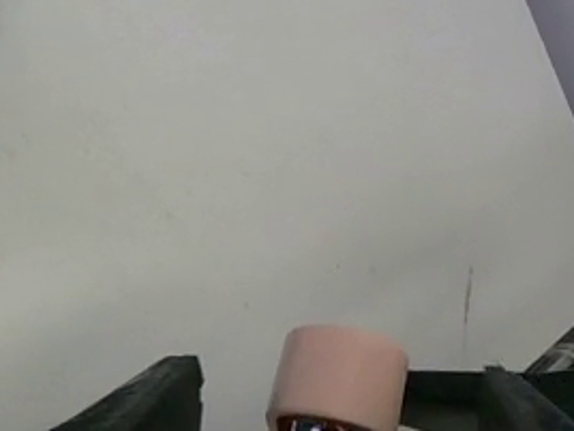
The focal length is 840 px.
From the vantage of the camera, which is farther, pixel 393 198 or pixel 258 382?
pixel 393 198

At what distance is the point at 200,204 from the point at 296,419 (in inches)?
12.58

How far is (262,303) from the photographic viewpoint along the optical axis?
1.504 ft

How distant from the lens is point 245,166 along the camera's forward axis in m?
0.477

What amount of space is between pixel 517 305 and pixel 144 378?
50.2 centimetres

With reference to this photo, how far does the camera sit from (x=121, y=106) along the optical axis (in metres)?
0.438

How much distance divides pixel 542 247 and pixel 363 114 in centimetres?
19.4

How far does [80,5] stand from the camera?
17.34 inches

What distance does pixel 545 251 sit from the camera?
25.10 inches

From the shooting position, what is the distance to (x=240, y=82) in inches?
19.38

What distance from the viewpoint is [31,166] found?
0.399 m

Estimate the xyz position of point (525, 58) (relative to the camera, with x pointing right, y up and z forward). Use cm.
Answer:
(19.8, 12.9, 69.1)

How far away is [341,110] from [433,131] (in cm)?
8.6

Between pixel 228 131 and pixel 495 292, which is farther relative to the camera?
pixel 495 292

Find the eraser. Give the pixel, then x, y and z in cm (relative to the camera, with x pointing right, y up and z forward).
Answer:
(333, 421), at (0.7, -3.3, 13.3)

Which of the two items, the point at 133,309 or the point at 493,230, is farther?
the point at 493,230

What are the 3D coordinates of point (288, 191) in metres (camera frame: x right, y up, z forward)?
(0.002, 0.013, 0.491)

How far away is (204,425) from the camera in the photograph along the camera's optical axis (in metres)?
0.415
